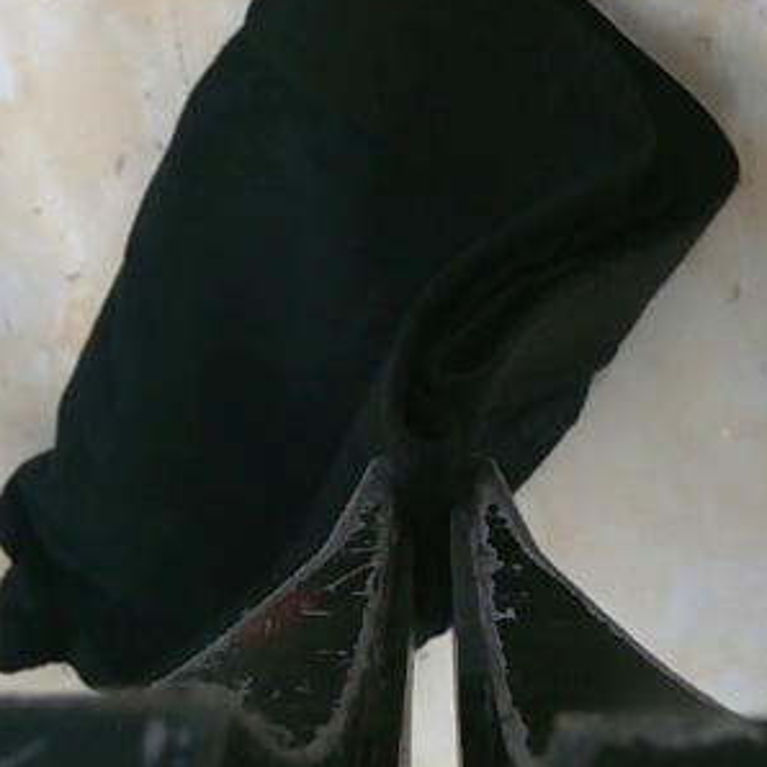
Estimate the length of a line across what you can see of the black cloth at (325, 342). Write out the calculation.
Actual span ≈ 10.4 cm
Edge pixels: (137, 217), (525, 475)
Span in pixels = sqrt((525 - 137)^2 + (475 - 217)^2) = 466 px
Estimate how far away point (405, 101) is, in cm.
20.7
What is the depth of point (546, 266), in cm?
17.9
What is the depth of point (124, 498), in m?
0.282
